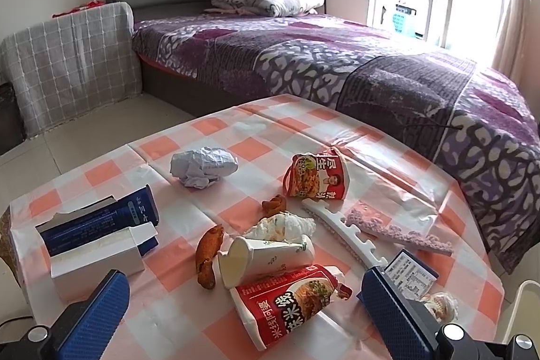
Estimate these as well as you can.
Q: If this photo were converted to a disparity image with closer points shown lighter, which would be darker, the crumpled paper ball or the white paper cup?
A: the crumpled paper ball
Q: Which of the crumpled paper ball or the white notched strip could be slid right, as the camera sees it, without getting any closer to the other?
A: the white notched strip
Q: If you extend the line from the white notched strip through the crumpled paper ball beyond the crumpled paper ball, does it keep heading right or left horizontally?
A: left
